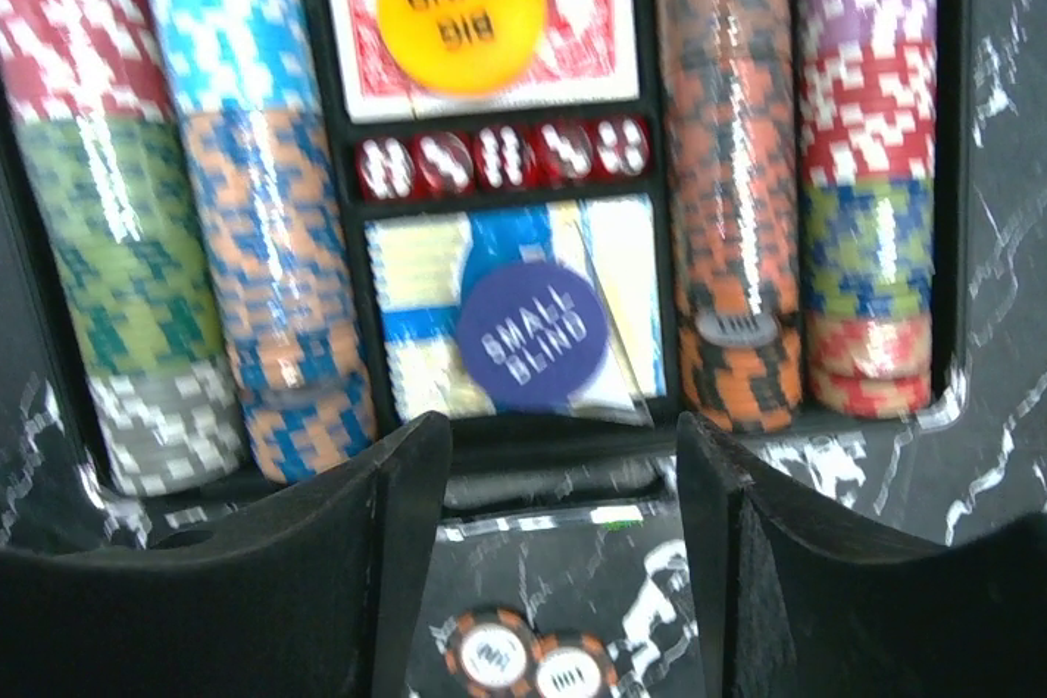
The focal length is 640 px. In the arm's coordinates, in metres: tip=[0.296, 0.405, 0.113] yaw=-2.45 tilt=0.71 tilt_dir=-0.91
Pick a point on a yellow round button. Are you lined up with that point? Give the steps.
Yellow round button: at (463, 37)
Where the gripper would land if it went straight down: (561, 379)
Error right in the picture ≈ -0.026 m
Error up in the picture ≈ 0.102 m
Picture right, in the arm's axes = (cos(yaw), sin(yaw)) = (cos(-2.45), sin(-2.45)) = (-0.770, -0.638)
Picture up, in the arm's axes = (-sin(yaw), cos(yaw)) = (0.638, -0.770)
Move = error right * picture right + error up * picture up = -0.026 * (-0.770, -0.638) + 0.102 * (0.638, -0.770) = (0.085, -0.062) m
New position = tip + move = (0.296, 0.405) + (0.085, -0.062) = (0.381, 0.343) m
Distance to move = sqrt(0.085^2 + (-0.062)^2) = 0.105 m
Lined up (within 0.02 m)? 0.105 >= 0.02, so no
